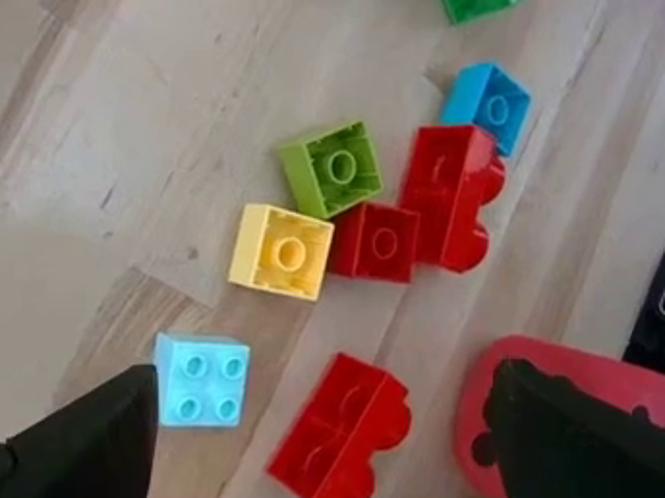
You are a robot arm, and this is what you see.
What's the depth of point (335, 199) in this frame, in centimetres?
Approximately 25.9 cm
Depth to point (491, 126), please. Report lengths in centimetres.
Approximately 30.1 cm
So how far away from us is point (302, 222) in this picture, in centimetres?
Approximately 24.6 cm
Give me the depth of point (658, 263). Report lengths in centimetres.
Approximately 42.7 cm
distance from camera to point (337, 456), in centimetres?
Approximately 25.2 cm
